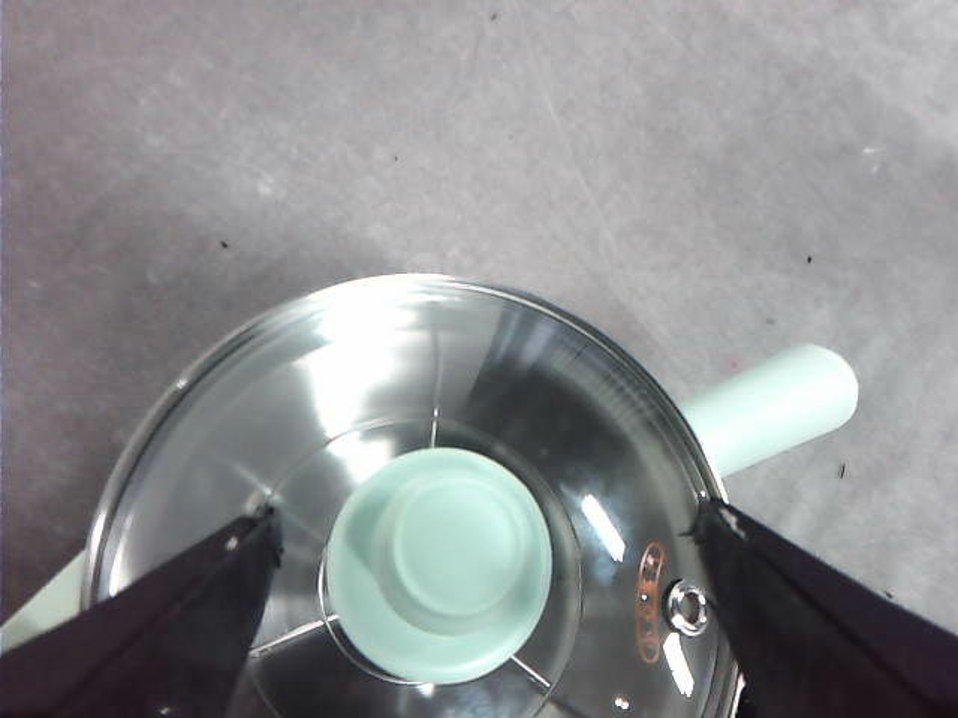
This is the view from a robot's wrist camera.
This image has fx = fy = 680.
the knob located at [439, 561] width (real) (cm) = 4.8
